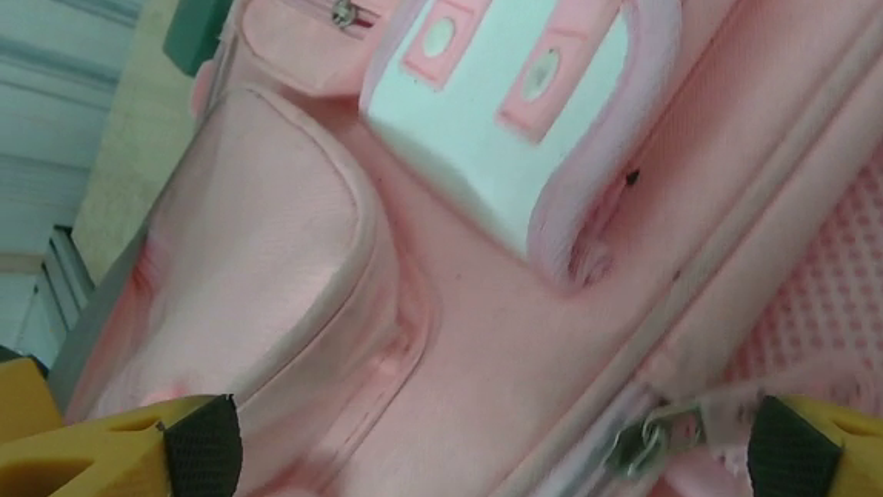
The axial distance from the jaws to the white pocket at x=523, y=134 is 0.06 m.
